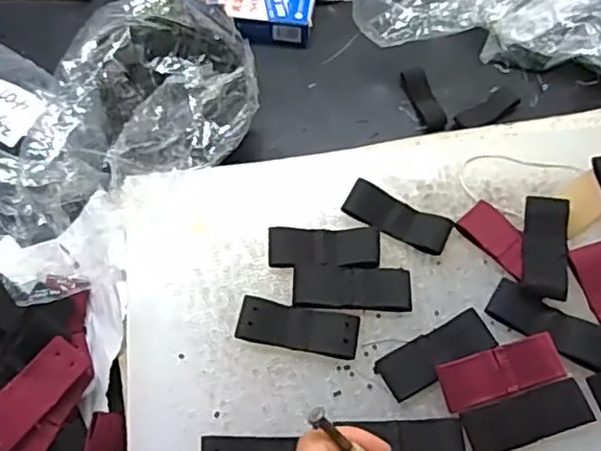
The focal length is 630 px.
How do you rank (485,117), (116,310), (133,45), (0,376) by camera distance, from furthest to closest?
(485,117) → (133,45) → (116,310) → (0,376)

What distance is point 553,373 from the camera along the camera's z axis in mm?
338

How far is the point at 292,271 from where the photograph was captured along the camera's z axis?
14.49 inches

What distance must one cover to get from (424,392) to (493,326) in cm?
5.7

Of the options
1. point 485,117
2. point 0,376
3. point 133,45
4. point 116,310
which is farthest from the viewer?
point 485,117

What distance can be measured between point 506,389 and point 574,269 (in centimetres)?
8.7

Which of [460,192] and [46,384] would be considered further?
[460,192]

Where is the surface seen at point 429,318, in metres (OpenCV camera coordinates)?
(0.074, 0.054, 0.359)

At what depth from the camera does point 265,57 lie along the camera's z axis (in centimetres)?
51.0

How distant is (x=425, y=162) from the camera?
0.41 m

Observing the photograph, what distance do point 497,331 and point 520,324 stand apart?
1.4 centimetres

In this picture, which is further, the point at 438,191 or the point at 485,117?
the point at 485,117

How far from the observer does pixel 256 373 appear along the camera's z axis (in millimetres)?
344

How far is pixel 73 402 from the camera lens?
0.35 m

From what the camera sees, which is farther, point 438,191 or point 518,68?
point 518,68

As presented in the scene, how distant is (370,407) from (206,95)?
192 mm

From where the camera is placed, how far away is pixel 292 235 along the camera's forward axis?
382 millimetres

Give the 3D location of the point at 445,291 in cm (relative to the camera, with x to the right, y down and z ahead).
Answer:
(8.5, 3.9, 36.9)

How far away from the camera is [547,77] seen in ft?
1.67

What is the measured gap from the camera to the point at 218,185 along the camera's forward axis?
0.40m

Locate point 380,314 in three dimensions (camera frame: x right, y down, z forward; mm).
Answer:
(46, 51, 361)

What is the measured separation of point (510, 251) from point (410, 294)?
2.65 inches

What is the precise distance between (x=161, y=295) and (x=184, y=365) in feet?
0.15
